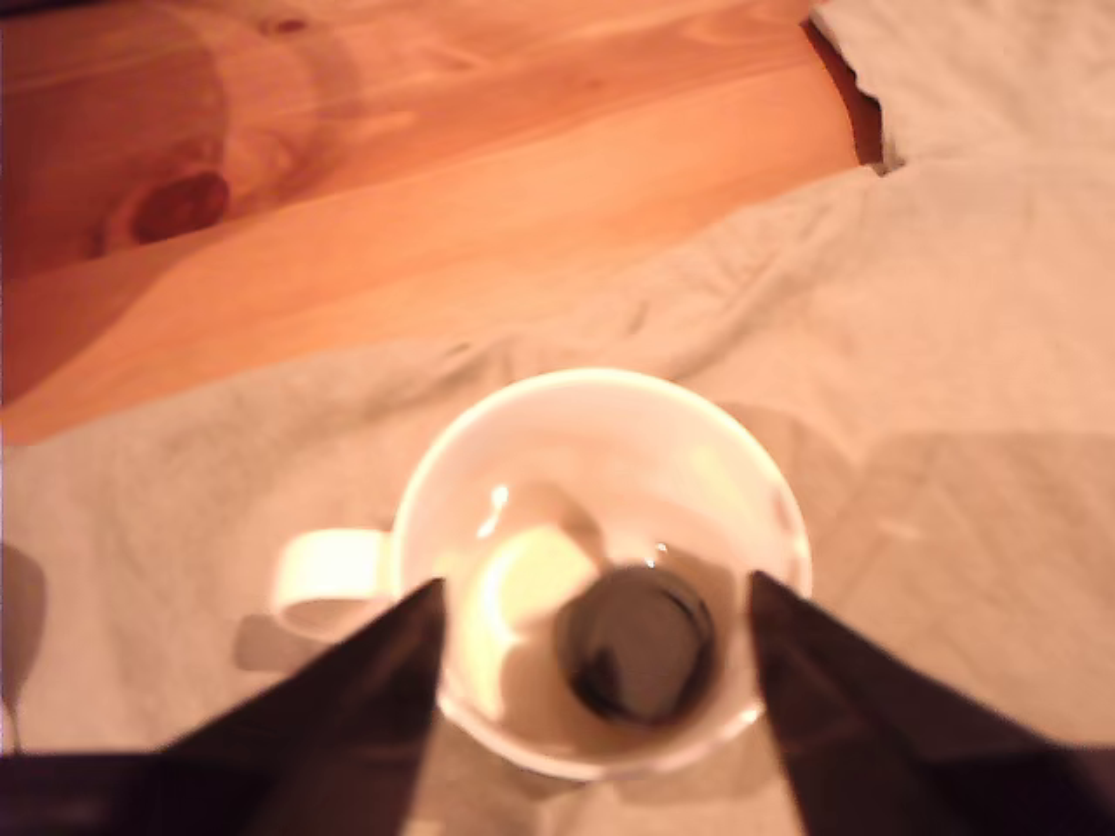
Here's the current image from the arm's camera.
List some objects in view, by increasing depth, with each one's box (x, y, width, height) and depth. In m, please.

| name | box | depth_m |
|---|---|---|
| white mug | [272, 369, 540, 413] | 0.171 |
| beige cloth | [3, 0, 1112, 836] | 0.272 |

